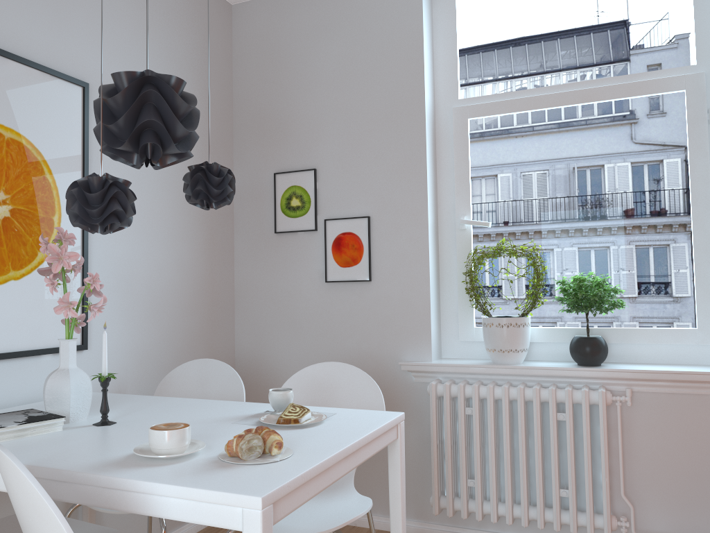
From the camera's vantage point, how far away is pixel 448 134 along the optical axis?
3098 mm

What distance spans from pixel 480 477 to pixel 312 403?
880mm

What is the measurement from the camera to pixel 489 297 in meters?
2.97

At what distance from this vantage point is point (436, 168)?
3111 mm

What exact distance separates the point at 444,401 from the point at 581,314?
29.2 inches

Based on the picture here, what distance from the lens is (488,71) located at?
3.05 metres

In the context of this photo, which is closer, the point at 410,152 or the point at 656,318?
the point at 656,318

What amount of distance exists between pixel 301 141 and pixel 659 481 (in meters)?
2.26

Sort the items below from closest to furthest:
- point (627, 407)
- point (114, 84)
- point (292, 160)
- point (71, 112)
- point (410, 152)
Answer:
point (114, 84)
point (71, 112)
point (627, 407)
point (410, 152)
point (292, 160)

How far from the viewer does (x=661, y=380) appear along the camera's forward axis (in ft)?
8.12

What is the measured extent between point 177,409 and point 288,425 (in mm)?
482

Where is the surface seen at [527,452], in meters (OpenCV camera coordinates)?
(0.82, 0.83, 2.65)

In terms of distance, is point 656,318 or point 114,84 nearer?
point 114,84

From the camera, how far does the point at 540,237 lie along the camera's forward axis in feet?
9.46

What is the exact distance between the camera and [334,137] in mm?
3154

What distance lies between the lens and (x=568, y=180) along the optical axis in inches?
112

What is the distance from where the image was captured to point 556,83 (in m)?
2.91

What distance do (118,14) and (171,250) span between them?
1.05 meters

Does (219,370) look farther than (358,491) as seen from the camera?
No

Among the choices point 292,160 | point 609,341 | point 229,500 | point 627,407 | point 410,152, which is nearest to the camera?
point 229,500

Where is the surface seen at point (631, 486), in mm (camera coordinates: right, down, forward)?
(1217, 935, 2530)

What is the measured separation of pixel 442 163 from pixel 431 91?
1.19ft

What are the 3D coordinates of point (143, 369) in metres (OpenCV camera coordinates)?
(-0.84, 0.48, 2.69)
